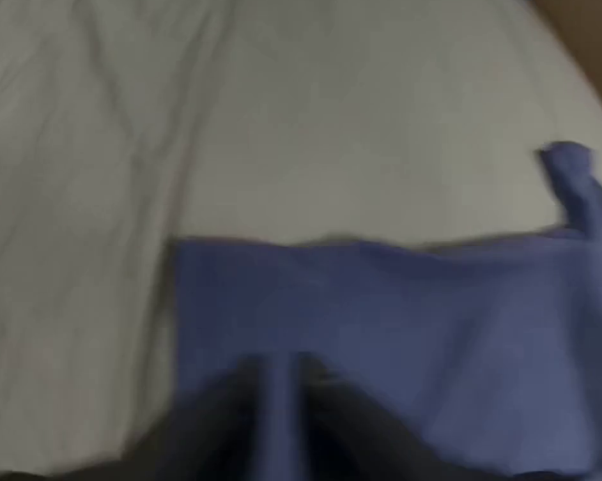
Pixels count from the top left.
> How far off is point x=481, y=258 from whoever took this picture? Measure in cm. Answer in JSON.
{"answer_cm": 28.4}
> Range to point x=63, y=5? Measure in cm. Answer in JSON.
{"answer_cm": 26.6}
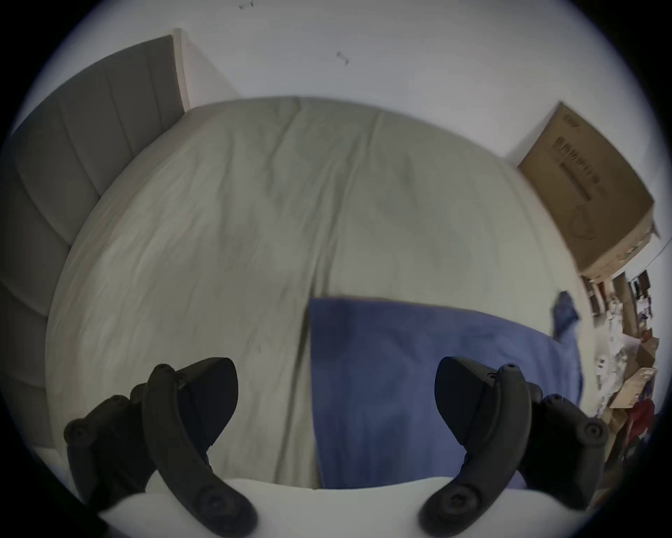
> How far off is point x=182, y=195 from whoever took this picture? Measure in cm. Answer in JSON.
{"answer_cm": 23.4}
> Range to point x=189, y=240? Measure in cm. Answer in JSON.
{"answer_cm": 20.1}
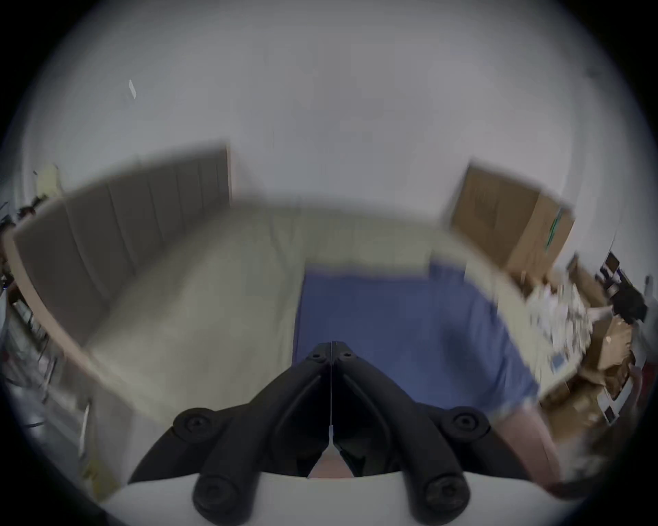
> How far off is point x=457, y=303 from whoever took this picture? Measure in cm. Answer in JSON.
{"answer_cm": 50.0}
> Range to point x=448, y=230? Measure in cm. Answer in JSON.
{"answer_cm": 103.2}
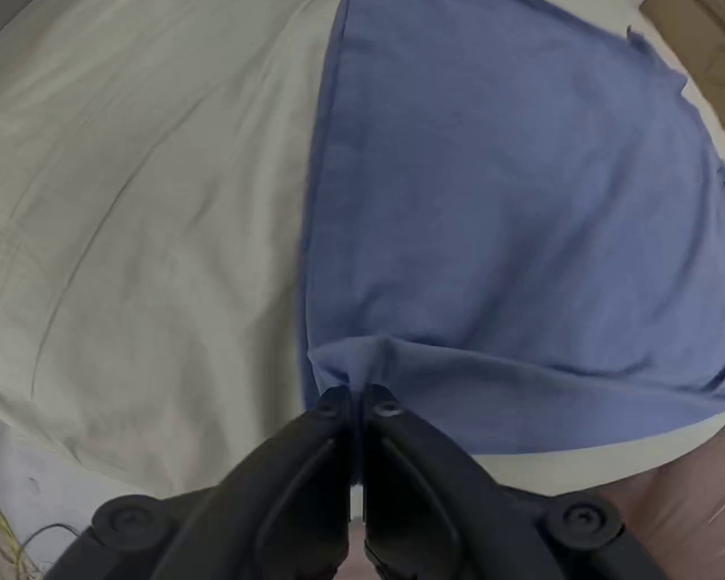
> How far off is point x=423, y=236 from whoever took this picture? Measure in cm. Answer in JSON.
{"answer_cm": 17.0}
> Range to point x=522, y=364? Measure in cm. Answer in JSON.
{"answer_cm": 16.1}
